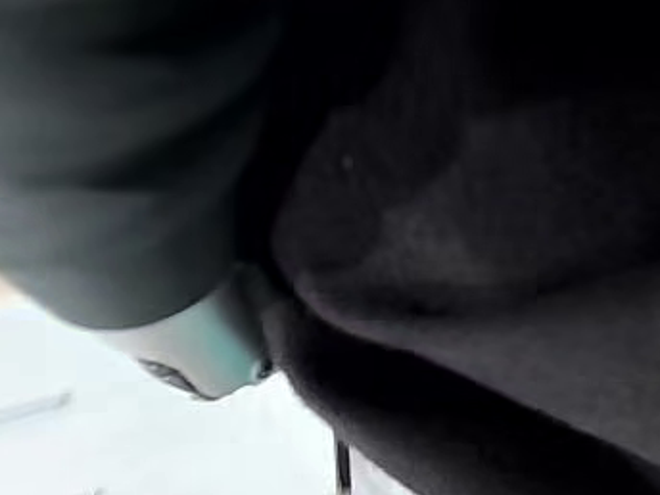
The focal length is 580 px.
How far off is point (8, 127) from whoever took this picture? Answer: ~57 millimeters.
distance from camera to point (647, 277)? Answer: ~59 millimeters.
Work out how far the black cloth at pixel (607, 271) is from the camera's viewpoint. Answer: ~62 millimeters.
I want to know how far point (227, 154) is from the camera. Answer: ~68 millimeters.
